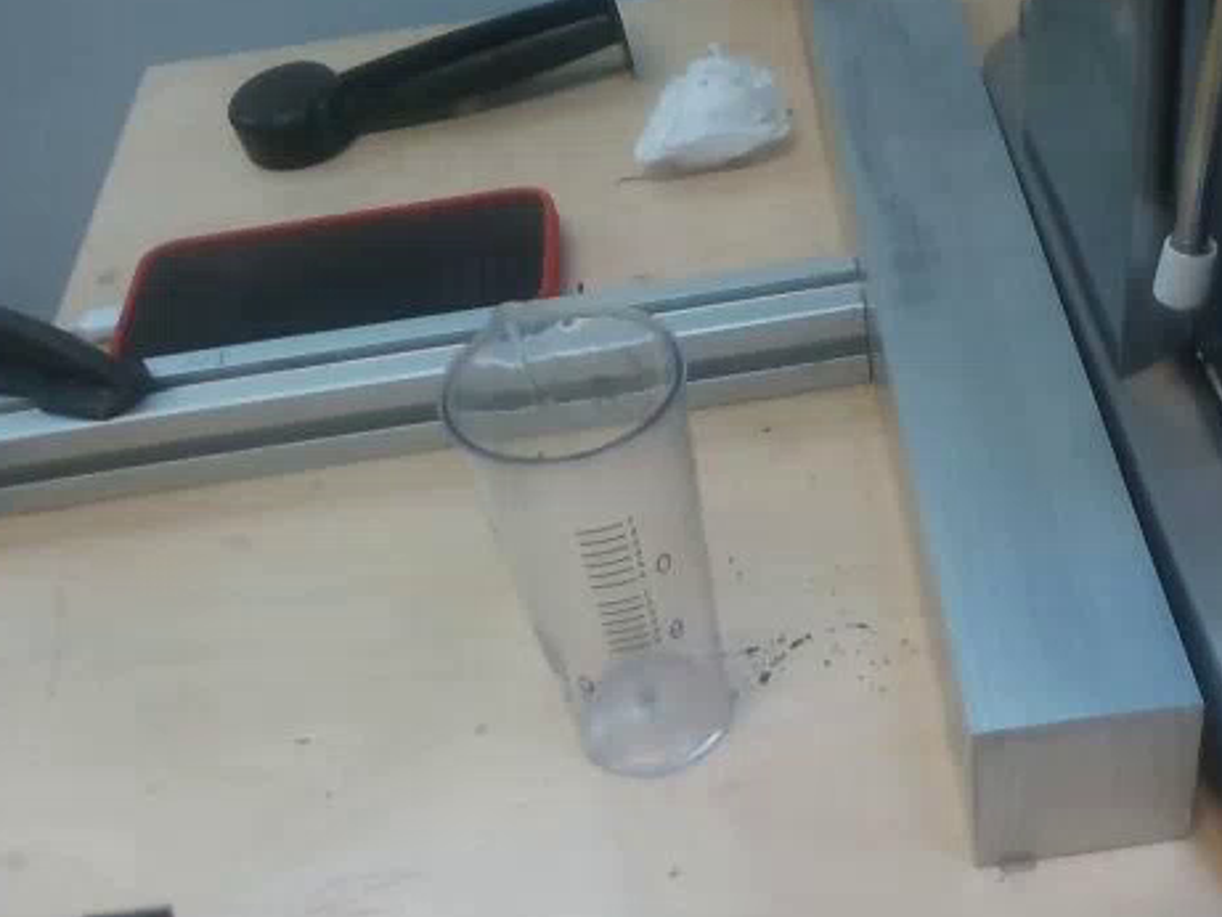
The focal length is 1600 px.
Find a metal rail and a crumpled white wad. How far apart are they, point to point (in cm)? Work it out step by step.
Metal rail: at (322, 385), depth ≈ 48.2 cm
Crumpled white wad: at (711, 112), depth ≈ 58.0 cm
Difference across the image ≈ 15.9 cm
Depth difference = 58.0 - 48.2 = 9.8 cm
Distance = sqrt(difference across the image^2 + depth difference^2) = sqrt(15.9^2 + 9.8^2) = 18.7 cm
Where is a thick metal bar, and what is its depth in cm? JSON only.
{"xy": [1011, 465], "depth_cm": 39.8}
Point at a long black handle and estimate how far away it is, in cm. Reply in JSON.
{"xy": [428, 80], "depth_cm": 61.9}
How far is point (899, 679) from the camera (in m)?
0.423
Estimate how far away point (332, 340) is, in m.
0.497
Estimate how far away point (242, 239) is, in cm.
56.0
